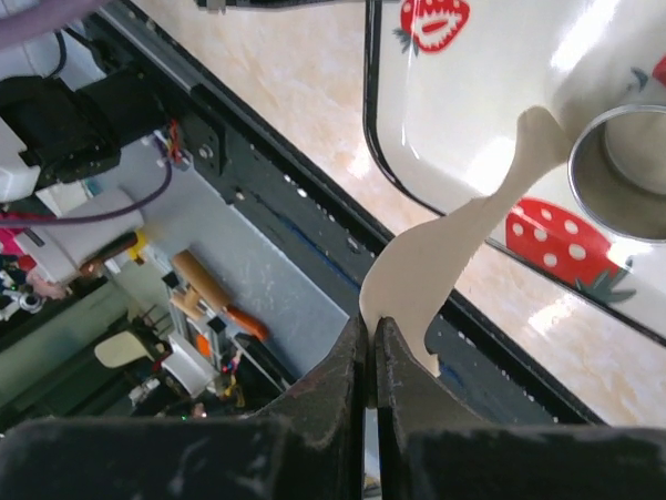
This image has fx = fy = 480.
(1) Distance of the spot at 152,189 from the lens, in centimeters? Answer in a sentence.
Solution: I'd estimate 70.9 cm.
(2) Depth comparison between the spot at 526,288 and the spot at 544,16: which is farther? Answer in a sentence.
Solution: The farther one is the spot at 526,288.
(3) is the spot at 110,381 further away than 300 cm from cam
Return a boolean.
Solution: True
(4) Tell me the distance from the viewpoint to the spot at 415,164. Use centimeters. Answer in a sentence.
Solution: It's 30.2 cm away.
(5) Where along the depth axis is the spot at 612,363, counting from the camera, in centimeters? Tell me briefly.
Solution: Looks like 28.9 cm.
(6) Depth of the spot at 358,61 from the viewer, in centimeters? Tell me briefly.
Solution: Maybe 29.1 cm.
